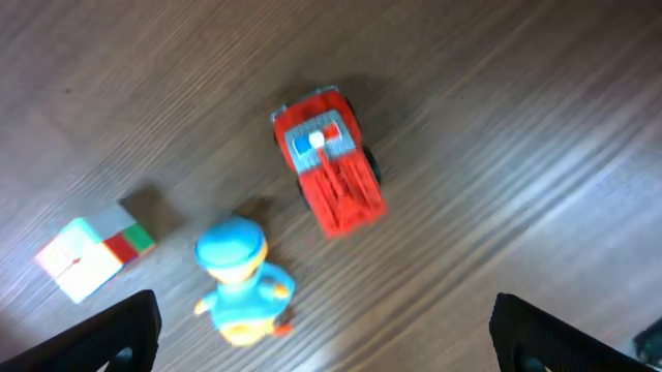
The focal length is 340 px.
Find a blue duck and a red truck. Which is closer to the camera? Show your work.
Blue duck: at (243, 273), depth ≈ 26.0 cm
Red truck: at (328, 160), depth ≈ 21.2 cm
Compare the depths: 21.2 < 26.0
Closer: red truck
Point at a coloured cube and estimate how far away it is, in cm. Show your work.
Pixel: (93, 247)
Edge pixels: (76, 218), (118, 273)
Span in the image = sqrt((118 - 76)^2 + (273 - 218)^2) = 69 px
Real span ≈ 5.1 cm
Depth = focal length * real span / span in the image = 340 * 5.1 / 69 = 25.1 cm
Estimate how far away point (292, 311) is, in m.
0.31
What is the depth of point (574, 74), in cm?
26.8
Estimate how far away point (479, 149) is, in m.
0.28
